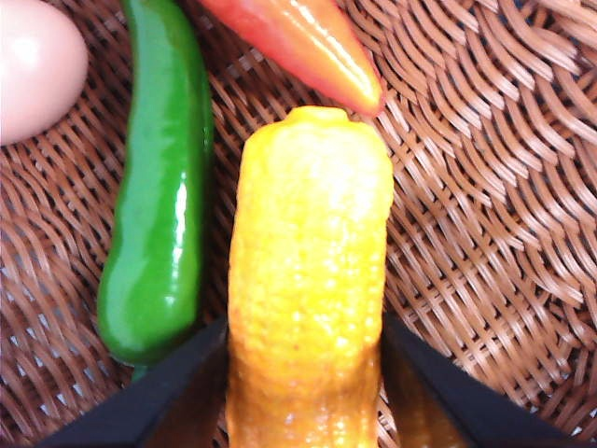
Q1. Camera-to-red-orange carrot located at (x=308, y=42) range? Round it. Tell me briefly.
A1. 0.14 m.

Q2. Of the corn located at (x=312, y=281) and the brown wicker basket located at (x=485, y=187), which one is farther from the camera? Tell me briefly.
A2. The brown wicker basket, by depth.

Q3. Nearer to camera: the green pepper located at (x=159, y=206), or point (x=107, y=51)? Answer in a sentence.
A3. The green pepper located at (x=159, y=206) is closest.

Q4. Range to point (x=170, y=32)? Round it. Tell me briefly.
A4. 0.14 m or so.

Q5. If I'm looking through this camera, how far away is point (x=420, y=163)? Round it. Tell me briefly.
A5. Estimated at 0.15 m.

Q6. Checking: how far is point (x=365, y=81) from my camera right now? Round it. Tell me briefly.
A6. Roughly 0.14 m.

